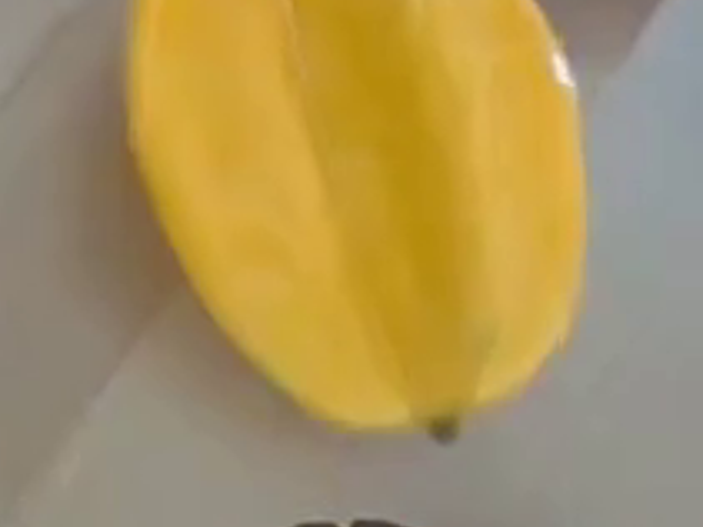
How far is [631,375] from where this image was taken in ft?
0.803

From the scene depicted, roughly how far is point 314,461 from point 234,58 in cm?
8.1

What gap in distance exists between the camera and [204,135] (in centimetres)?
17.2

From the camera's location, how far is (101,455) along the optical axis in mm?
196

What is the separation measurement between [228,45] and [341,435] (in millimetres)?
81

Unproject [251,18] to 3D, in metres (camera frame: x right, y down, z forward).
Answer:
(-0.016, -0.039, 0.176)

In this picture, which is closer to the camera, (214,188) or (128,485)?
(214,188)

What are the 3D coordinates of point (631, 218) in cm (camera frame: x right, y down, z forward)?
(6.2, -0.9, 25.2)

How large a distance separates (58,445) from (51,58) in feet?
0.241

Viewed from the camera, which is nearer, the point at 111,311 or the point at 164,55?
the point at 164,55

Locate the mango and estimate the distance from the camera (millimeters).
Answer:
(348, 115), 175 millimeters

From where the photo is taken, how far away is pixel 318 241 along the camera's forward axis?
17.3 cm

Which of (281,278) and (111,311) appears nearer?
(281,278)

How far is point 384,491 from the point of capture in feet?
0.710

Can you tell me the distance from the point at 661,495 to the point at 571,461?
0.079 feet

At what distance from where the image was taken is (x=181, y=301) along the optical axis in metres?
0.207

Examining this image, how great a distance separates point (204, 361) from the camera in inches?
8.14

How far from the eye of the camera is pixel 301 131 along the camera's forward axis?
17.5cm
